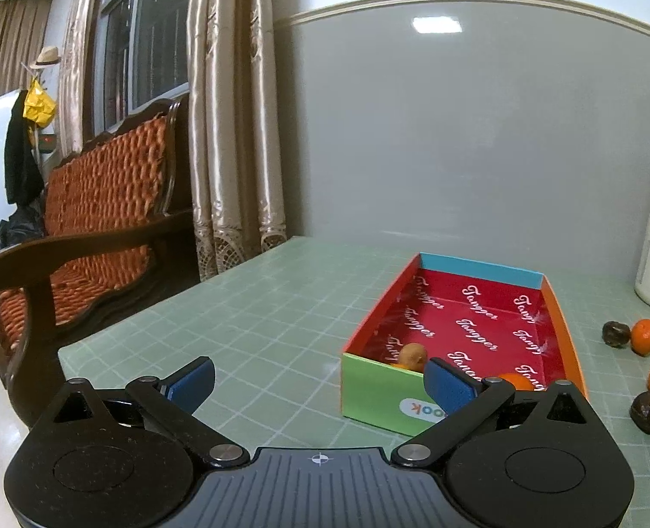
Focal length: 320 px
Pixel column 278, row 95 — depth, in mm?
686mm.
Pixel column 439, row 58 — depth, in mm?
494mm.
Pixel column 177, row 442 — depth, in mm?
61mm.
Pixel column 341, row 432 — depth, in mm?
196mm.
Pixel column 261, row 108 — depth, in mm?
621mm.
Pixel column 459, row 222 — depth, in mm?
573mm.
